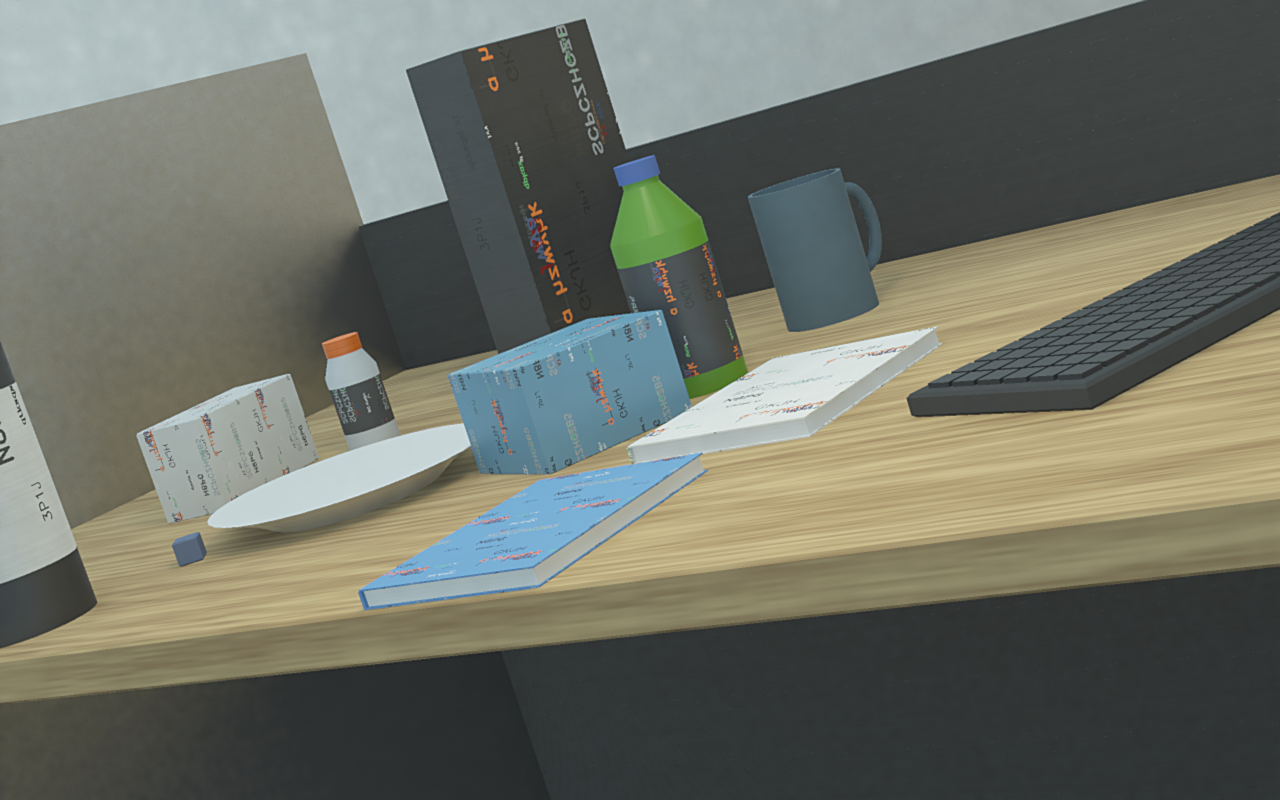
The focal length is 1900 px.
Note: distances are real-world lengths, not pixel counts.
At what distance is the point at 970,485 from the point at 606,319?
46.7 cm

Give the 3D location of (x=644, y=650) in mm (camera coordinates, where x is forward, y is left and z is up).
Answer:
(1960, -5, -258)

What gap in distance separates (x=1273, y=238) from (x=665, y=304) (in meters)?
0.400

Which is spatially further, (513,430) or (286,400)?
(286,400)

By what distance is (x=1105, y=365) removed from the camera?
0.964 m

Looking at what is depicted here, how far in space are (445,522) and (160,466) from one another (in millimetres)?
403

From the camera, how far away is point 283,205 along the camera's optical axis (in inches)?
74.70

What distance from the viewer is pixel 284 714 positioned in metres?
1.790

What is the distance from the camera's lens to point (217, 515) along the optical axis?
133.5 centimetres

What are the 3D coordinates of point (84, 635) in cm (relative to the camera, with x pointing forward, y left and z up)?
(116.8, 34.1, -14.5)

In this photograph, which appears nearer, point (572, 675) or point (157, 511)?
point (157, 511)

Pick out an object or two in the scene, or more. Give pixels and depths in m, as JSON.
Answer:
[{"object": "book", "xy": [786, 397], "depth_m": 1.154}]

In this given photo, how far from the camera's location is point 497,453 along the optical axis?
1.256m

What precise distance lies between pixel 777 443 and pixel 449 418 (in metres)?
0.540

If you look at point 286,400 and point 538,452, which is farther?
point 286,400

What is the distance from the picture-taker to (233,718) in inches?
68.45

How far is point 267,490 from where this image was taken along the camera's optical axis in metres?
1.392

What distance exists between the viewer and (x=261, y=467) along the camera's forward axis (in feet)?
4.959
